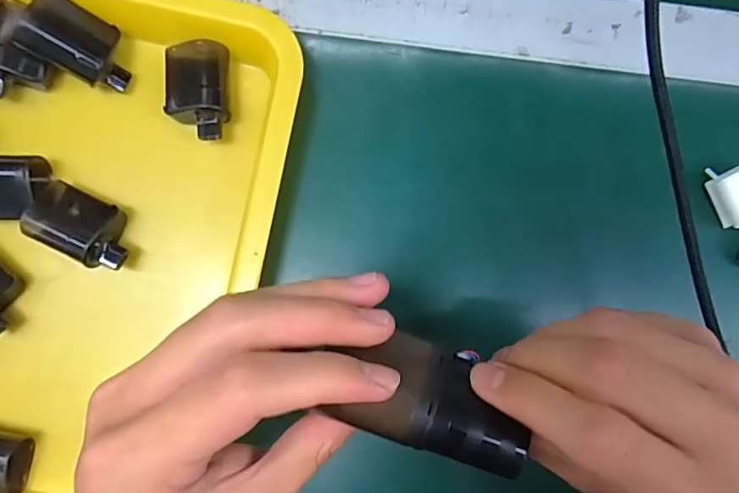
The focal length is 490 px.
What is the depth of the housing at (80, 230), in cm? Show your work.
Edge pixels: (27, 207), (127, 258)
Physical size: about 6.7 cm
Size in the image = sqrt((127 - 27)^2 + (258 - 207)^2) = 112 px
Depth = focal length * physical size / size in the image = 490 * 6.7 / 112 = 29.3 cm
